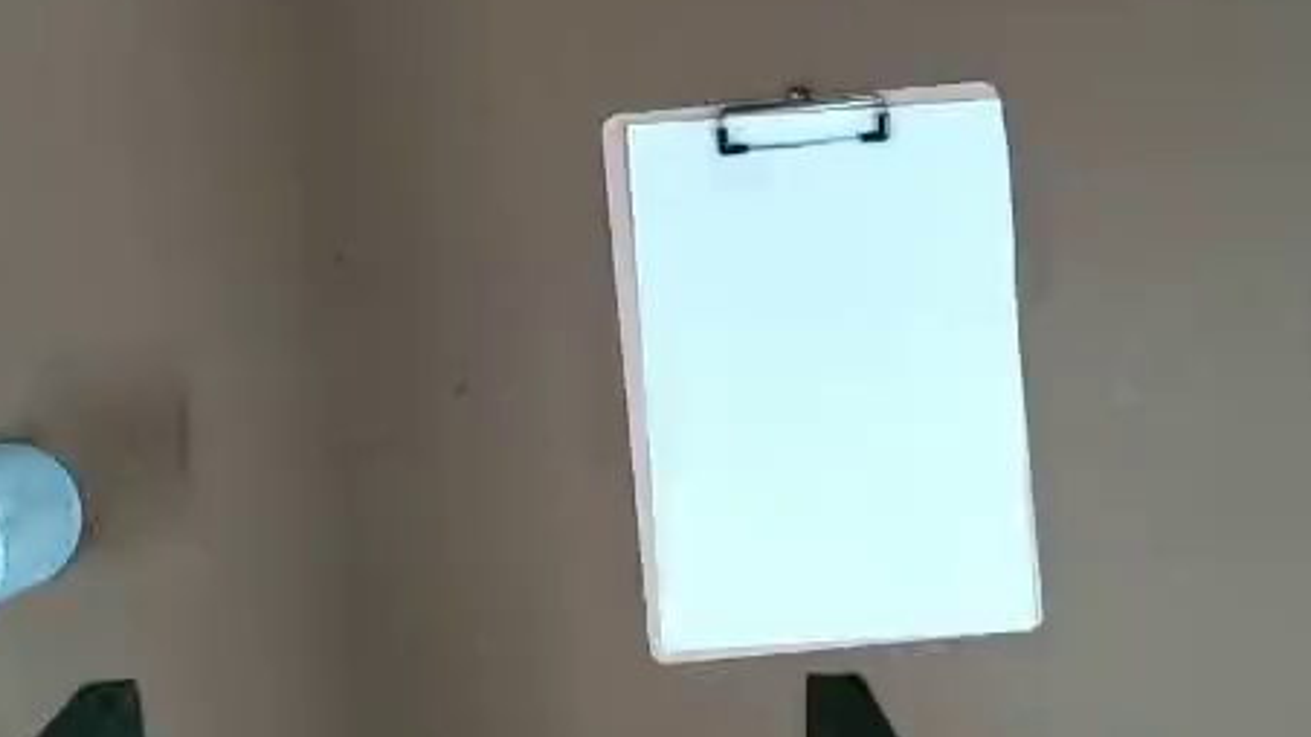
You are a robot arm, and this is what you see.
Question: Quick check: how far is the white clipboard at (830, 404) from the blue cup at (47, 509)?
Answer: About 43.3 centimeters.

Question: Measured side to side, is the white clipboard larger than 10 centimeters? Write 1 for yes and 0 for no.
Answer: 1

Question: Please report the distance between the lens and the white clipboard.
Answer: About 63.1 centimeters.

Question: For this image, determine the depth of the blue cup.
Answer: About 60.2 centimeters.

